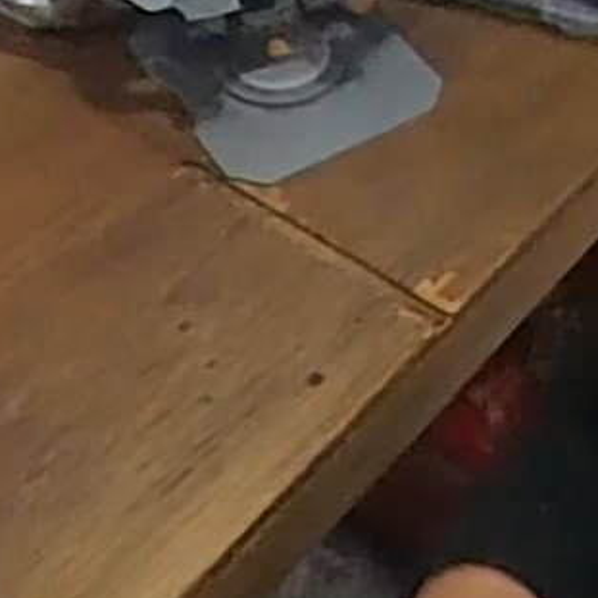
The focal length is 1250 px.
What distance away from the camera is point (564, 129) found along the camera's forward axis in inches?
22.70

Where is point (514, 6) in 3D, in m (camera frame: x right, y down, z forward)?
(0.103, -0.140, 0.598)

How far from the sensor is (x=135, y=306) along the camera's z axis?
0.512m

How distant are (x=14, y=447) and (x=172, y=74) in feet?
0.651

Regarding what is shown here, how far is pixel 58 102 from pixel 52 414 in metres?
0.171

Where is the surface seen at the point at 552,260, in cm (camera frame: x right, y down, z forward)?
(11.1, -1.7, 54.9)

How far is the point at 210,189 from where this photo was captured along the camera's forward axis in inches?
21.59

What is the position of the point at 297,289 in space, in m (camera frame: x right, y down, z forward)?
(-0.001, -0.004, 0.515)

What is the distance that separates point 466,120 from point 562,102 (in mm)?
50

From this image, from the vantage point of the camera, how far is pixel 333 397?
0.483 metres

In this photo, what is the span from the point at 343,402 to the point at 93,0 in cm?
22.8

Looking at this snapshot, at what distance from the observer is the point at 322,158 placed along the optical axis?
1.889 feet

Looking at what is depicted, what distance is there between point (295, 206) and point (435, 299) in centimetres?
7.6

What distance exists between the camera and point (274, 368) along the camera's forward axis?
49.1 cm

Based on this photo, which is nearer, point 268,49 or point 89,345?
point 89,345

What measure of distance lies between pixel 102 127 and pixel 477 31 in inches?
7.19

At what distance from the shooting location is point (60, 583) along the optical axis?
17.36 inches

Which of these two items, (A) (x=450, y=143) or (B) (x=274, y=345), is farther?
(A) (x=450, y=143)

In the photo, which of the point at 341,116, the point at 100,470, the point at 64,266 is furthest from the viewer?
the point at 341,116

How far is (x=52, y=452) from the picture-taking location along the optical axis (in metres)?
0.471

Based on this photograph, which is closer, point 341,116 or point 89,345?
point 89,345

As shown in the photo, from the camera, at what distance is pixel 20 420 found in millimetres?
481

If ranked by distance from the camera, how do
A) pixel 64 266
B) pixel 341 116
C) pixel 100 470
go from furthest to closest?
pixel 341 116
pixel 64 266
pixel 100 470
